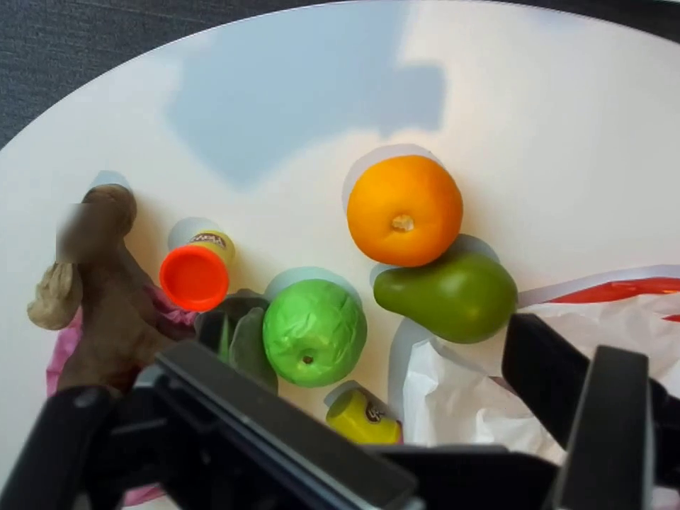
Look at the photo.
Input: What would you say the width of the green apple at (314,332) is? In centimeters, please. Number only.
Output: 7.8
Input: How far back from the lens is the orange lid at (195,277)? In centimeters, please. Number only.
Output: 38.4
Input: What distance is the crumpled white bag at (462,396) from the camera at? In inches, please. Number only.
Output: 15.3
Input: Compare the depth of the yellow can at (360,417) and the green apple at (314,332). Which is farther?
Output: yellow can
